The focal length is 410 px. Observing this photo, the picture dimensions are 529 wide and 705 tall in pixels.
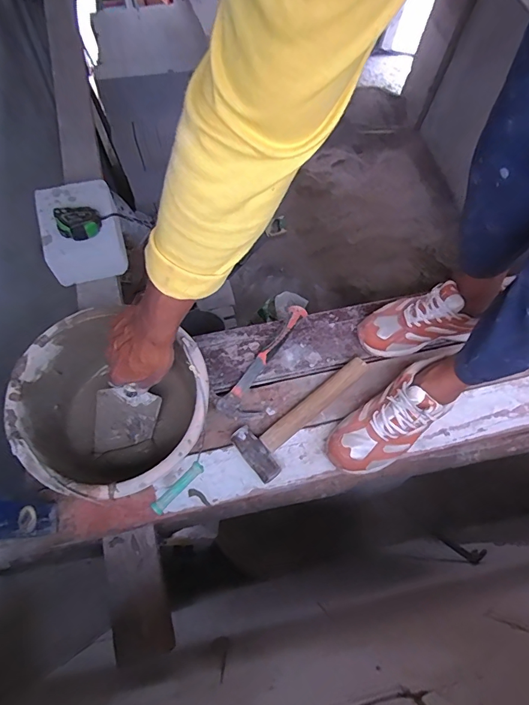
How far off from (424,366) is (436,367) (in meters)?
0.043

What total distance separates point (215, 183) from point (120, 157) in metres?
1.954

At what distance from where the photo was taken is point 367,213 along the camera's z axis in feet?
7.848

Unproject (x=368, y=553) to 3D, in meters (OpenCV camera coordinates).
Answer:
(0.429, 0.828, 1.706)

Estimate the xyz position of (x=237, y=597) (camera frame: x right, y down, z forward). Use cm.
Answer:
(-9.4, 84.6, 142.7)

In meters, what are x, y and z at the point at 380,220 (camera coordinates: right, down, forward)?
(0.686, -0.778, 2.443)

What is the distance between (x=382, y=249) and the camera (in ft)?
7.681

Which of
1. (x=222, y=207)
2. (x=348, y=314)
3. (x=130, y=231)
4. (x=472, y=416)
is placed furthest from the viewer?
(x=130, y=231)

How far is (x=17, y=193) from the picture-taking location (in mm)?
1419

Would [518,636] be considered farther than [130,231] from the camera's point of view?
No

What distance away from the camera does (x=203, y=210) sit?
0.345m

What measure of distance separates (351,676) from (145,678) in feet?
1.253

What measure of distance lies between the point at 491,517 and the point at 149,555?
1.580 m

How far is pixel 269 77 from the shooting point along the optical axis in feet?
0.801

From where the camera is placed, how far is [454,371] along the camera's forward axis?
2.142 ft

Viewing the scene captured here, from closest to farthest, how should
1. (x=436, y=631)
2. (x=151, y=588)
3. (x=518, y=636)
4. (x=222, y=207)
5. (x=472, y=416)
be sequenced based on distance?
(x=222, y=207), (x=518, y=636), (x=436, y=631), (x=151, y=588), (x=472, y=416)

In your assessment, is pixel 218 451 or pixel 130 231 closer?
pixel 218 451

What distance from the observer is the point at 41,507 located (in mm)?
669

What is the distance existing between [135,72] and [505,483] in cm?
234.6

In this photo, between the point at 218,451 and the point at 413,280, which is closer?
the point at 218,451

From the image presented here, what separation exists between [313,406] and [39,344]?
463mm

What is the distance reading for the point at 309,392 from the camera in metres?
0.800

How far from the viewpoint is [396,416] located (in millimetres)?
683
